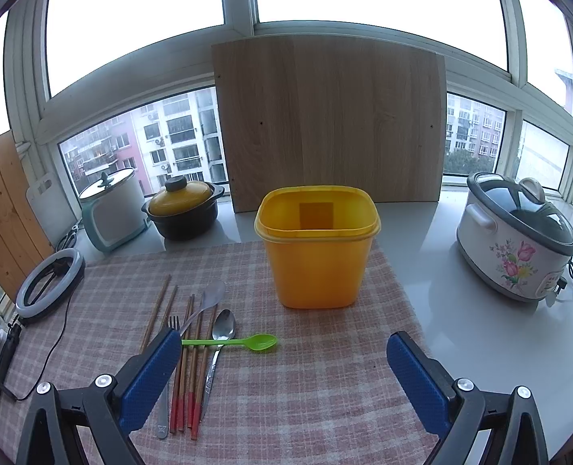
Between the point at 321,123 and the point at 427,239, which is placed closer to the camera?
the point at 427,239

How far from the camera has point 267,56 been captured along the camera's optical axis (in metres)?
0.431

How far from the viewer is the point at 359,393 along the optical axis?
0.232 meters

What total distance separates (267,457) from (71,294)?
1.696 ft

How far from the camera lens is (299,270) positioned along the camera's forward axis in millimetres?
294

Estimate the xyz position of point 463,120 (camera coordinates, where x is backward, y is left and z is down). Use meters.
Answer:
(-0.600, -0.574, -0.385)

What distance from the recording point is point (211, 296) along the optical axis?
37.2 centimetres

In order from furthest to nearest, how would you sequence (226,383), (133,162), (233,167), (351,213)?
(133,162)
(233,167)
(351,213)
(226,383)

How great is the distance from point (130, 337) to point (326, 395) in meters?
0.304

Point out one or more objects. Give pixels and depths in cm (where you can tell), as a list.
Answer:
- empty yellow tub (317, 246): 26.6 cm
- flowered rice cooker (516, 235)
- green plastic spoon (235, 343): 29.6 cm

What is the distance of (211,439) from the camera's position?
193 millimetres

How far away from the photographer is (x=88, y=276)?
43.3 cm

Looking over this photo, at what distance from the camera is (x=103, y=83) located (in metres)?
0.427

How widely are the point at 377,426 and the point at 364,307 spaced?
6.91 inches

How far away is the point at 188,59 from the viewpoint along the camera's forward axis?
0.438 metres

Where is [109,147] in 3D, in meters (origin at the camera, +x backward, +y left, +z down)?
(-0.598, 0.546, -0.281)

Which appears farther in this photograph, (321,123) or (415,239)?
(321,123)

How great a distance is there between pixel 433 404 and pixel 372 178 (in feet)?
1.865
